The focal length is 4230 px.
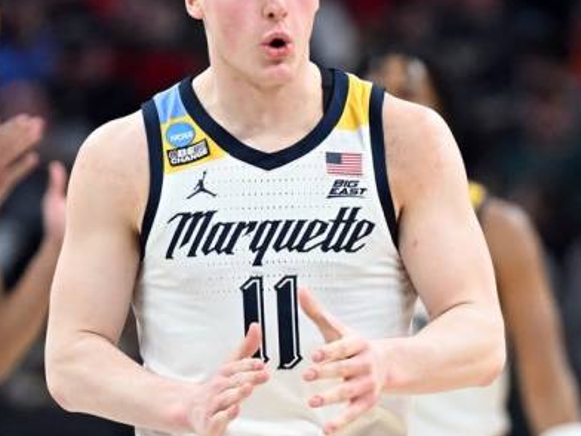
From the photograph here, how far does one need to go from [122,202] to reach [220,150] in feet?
0.86

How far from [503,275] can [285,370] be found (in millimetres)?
6008

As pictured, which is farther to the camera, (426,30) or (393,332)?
(426,30)

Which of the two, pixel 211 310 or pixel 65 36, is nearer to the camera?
pixel 211 310

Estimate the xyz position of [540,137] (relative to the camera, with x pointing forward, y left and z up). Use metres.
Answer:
(29.33, -1.73, 0.56)

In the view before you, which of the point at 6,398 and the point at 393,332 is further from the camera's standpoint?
the point at 6,398

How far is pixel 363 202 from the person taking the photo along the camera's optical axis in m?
9.71

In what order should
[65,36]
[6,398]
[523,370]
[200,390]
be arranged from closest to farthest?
[200,390] < [523,370] < [6,398] < [65,36]

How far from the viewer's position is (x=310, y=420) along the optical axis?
9671 mm

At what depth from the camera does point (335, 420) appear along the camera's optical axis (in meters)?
8.80

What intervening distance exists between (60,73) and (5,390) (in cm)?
534

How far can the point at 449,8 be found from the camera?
32785 millimetres

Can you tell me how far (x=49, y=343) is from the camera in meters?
9.77

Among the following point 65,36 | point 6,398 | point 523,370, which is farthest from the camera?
point 65,36

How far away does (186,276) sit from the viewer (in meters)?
9.72

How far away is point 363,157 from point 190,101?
50 cm

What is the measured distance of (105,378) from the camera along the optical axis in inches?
369

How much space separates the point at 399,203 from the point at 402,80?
5437mm

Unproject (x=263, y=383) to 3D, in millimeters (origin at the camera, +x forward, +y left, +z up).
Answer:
(9030, 59, -353)

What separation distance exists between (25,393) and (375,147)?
1614 cm

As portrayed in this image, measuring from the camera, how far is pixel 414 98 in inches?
595

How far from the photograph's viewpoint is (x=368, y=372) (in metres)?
8.59

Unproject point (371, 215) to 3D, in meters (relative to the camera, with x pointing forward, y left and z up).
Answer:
(9.72, -0.19, 0.01)
